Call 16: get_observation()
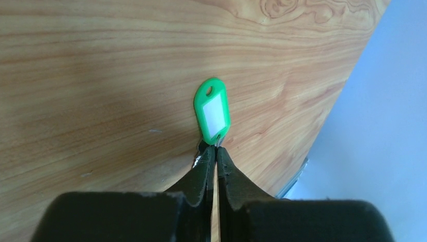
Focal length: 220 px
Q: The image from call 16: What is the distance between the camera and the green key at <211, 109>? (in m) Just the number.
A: 0.125
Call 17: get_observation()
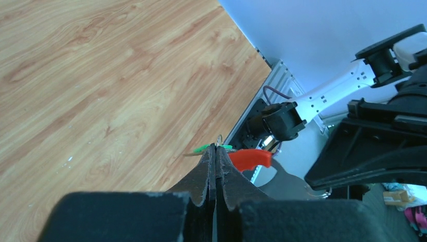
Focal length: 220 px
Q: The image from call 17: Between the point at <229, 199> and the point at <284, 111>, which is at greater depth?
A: point at <284, 111>
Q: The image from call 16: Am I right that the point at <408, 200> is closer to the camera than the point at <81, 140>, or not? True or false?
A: False
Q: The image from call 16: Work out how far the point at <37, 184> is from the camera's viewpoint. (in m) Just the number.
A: 0.075
